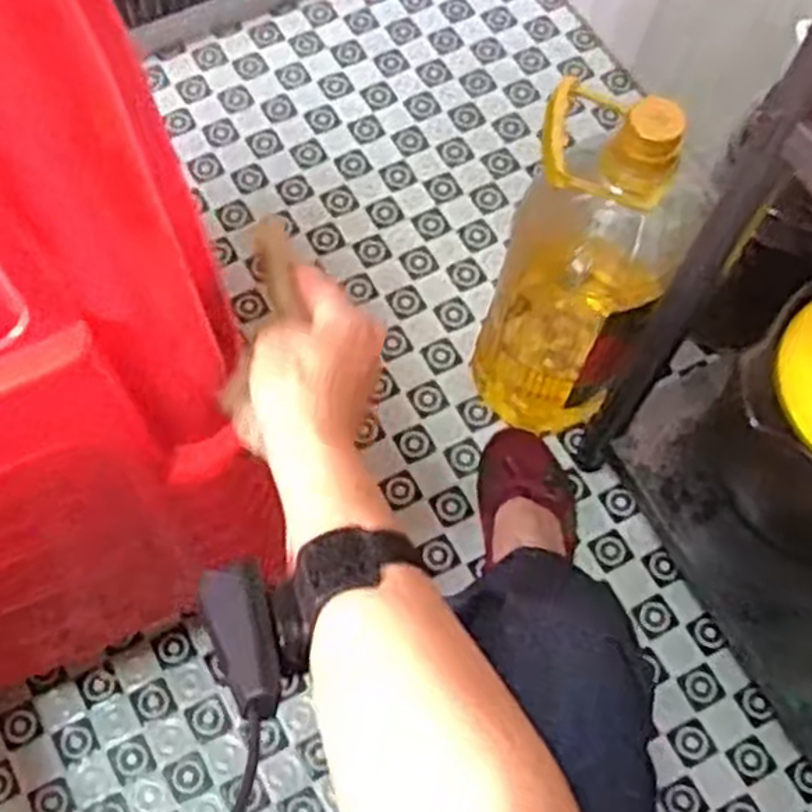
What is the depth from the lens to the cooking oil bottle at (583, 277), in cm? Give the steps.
Edges: (644, 95), (543, 435)
Physical span across the view ≈ 30.6 cm
Span in the image = √((644 - 543)² + (435 - 95)²) = 355 px
Focal length ≈ 960 px
Depth = focal length · physical span / span in the image = 960 · 30.6 / 355 = 82.7 cm
